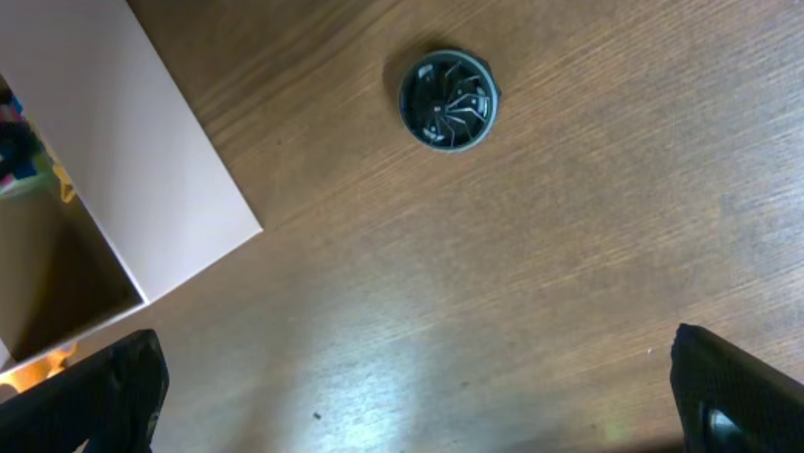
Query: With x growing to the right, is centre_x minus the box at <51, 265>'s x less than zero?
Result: no
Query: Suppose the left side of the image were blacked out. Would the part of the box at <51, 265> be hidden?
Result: yes
